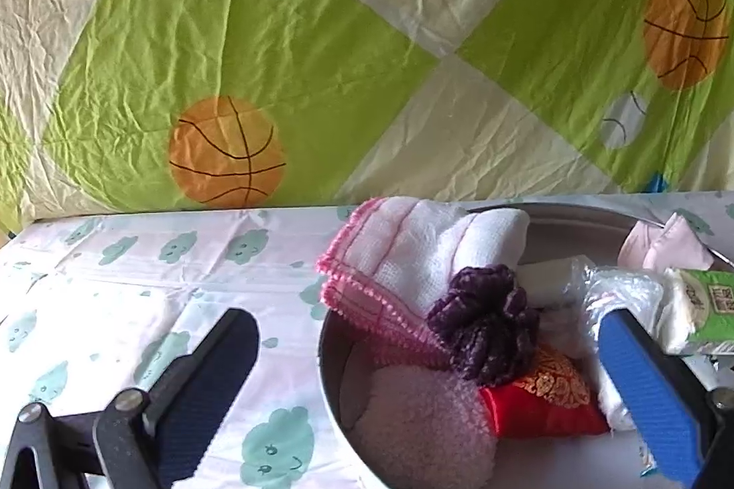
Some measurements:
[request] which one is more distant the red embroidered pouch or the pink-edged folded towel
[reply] The pink-edged folded towel
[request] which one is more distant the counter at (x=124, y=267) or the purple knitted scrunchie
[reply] The counter
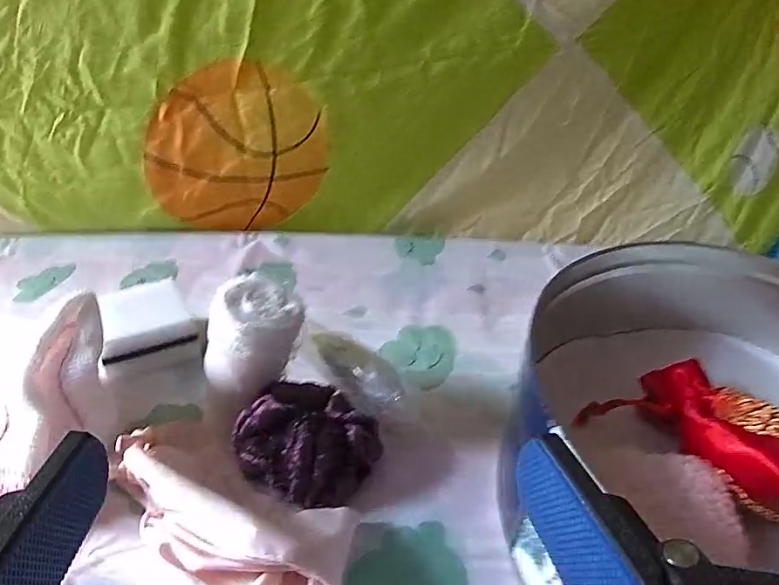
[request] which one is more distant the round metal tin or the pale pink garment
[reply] The round metal tin
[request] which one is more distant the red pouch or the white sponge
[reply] The white sponge
